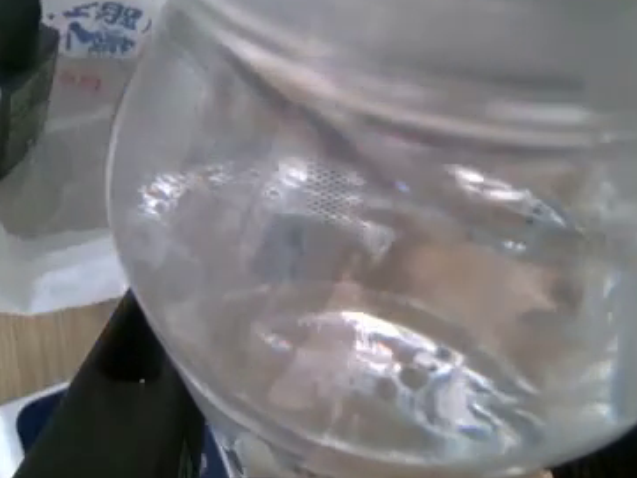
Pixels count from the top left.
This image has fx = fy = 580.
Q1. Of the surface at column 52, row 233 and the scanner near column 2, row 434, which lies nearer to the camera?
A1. The scanner near column 2, row 434.

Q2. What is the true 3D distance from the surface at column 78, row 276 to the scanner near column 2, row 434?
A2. Around 9.8 centimetres.

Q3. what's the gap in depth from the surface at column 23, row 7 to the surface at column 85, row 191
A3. Around 8.5 centimetres.

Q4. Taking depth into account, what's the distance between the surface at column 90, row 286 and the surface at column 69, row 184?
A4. Around 10.3 centimetres.

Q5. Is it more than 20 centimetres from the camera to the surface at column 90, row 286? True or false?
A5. True.

